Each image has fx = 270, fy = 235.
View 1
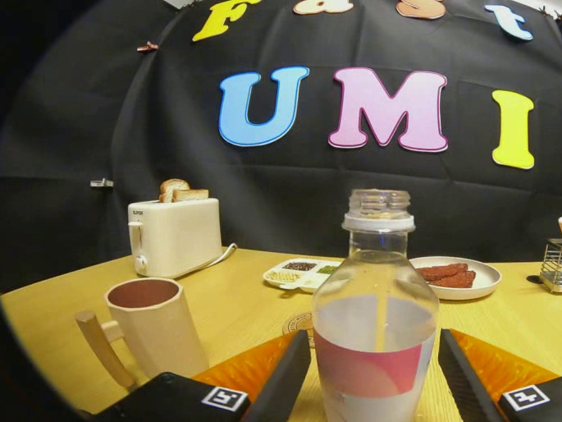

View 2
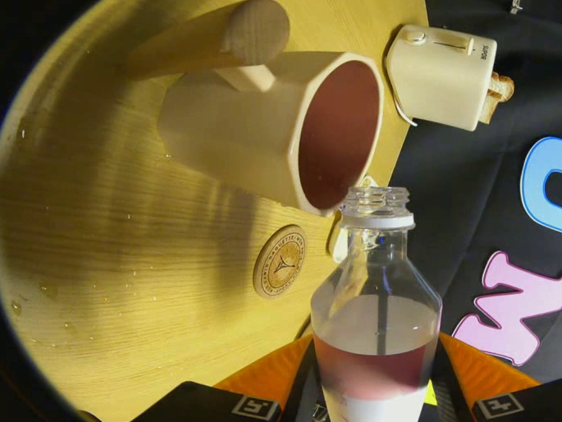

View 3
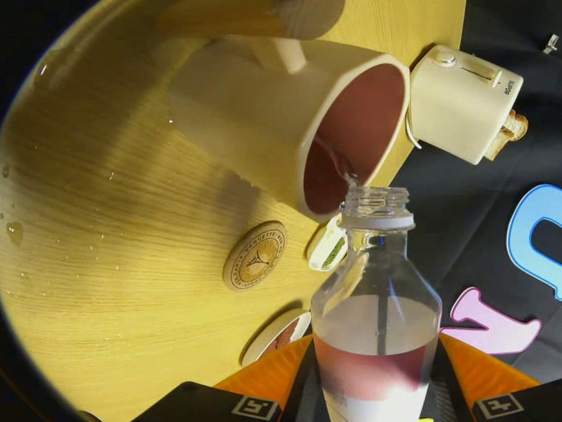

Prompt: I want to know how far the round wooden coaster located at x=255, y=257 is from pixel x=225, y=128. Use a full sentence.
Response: distance from the round wooden coaster located at x=255, y=257 to pixel x=225, y=128 is roughly 7.9 inches

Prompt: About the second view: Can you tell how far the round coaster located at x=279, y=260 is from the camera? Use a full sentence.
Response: Along the camera's viewing axis, the round coaster located at x=279, y=260 is 11.4 inches out.

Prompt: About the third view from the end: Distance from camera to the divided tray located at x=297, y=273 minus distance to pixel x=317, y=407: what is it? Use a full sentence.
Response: From the viewpoint, the divided tray located at x=297, y=273 is farther than pixel x=317, y=407 by approximately 11.9 inches.

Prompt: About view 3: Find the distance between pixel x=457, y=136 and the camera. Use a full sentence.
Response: Relative to the camera, pixel x=457, y=136 sits at a depth of 13.9 inches.

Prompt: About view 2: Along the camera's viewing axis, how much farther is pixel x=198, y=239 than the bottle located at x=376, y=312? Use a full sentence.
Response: Behind the bottle located at x=376, y=312, at a greater camera distance, sits pixel x=198, y=239, by 4.7 inches.

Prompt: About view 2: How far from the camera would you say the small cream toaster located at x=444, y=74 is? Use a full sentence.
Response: From the lens, the small cream toaster located at x=444, y=74 is about 10.7 inches away.

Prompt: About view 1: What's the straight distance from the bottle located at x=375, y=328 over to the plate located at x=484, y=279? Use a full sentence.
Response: In the real scene, the bottle located at x=375, y=328 and the plate located at x=484, y=279 are separated by 16.3 inches, point to point.

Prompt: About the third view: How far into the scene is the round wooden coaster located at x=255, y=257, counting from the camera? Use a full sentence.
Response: The distance between the lens and the round wooden coaster located at x=255, y=257 is 11.0 inches.

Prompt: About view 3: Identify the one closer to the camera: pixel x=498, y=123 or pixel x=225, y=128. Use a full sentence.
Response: Between pixel x=225, y=128 and pixel x=498, y=123, the nearer to the camera turns out to be pixel x=225, y=128.

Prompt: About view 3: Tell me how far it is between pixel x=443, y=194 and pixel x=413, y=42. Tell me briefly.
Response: Straight-line distance, pixel x=443, y=194 to pixel x=413, y=42: 17.4 inches.

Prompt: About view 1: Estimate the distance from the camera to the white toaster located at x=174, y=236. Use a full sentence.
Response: Looking through the camera, the white toaster located at x=174, y=236 is about 20.4 inches away.

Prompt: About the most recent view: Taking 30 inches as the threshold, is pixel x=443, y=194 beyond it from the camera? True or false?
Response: False

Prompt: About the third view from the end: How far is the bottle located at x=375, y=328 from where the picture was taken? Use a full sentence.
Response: The bottle located at x=375, y=328 appears at a camera distance of 3.9 inches.

